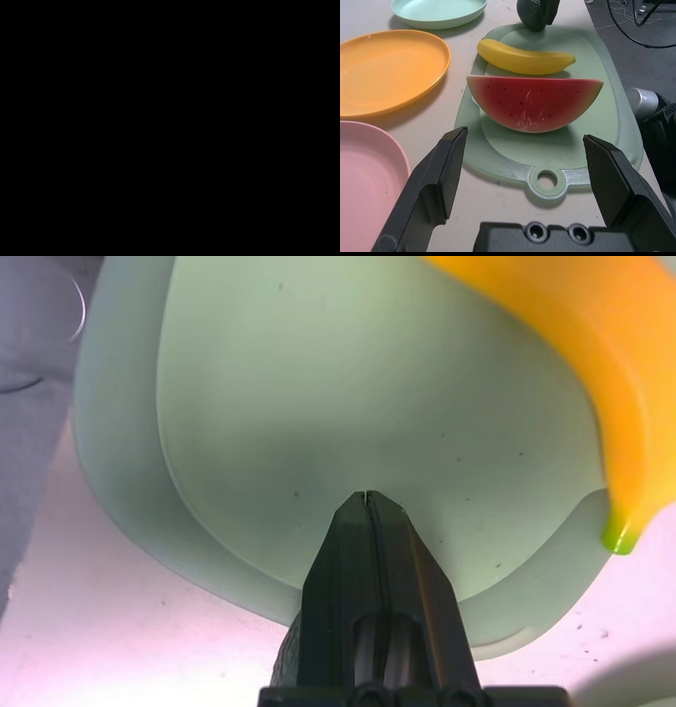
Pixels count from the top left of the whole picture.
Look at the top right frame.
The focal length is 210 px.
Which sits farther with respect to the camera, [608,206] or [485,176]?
[485,176]

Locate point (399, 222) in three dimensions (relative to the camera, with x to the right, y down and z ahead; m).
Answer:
(-0.034, 0.029, 0.064)

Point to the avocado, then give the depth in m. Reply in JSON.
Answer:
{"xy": [535, 11], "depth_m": 0.343}

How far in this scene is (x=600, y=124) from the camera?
23.7cm

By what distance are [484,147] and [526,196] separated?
6.6 centimetres

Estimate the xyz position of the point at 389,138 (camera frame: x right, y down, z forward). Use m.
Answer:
(-0.114, 0.011, 0.199)

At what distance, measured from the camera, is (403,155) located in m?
0.185

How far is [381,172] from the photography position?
200mm

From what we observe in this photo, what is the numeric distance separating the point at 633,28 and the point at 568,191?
267.3 cm

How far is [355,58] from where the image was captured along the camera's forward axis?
1.065 feet

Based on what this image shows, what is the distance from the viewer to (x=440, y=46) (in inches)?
13.03

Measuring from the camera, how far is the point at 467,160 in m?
0.210

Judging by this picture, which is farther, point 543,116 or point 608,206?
point 543,116

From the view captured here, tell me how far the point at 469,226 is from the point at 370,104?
204mm

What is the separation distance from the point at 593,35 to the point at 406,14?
380 millimetres

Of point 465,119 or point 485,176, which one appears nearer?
point 485,176

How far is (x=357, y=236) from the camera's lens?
166mm

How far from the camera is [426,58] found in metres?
0.329
